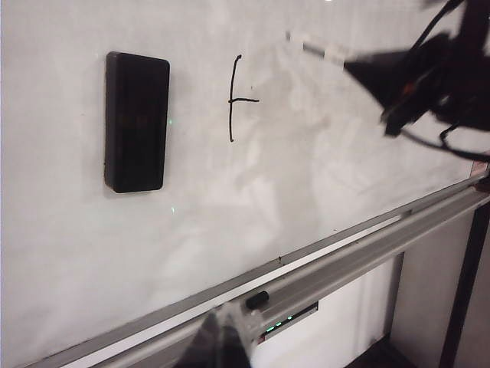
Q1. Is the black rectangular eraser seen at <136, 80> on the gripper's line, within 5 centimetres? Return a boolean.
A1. false

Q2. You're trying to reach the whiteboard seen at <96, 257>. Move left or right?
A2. left

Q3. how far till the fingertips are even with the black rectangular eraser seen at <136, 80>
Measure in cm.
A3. 24.9 centimetres

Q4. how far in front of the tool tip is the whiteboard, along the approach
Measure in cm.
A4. 21.2 centimetres

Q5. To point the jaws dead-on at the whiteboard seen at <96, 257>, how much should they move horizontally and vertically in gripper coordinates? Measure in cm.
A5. left 15.3 centimetres and down 16.0 centimetres

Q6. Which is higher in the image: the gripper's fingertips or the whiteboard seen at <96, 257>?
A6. the whiteboard seen at <96, 257>

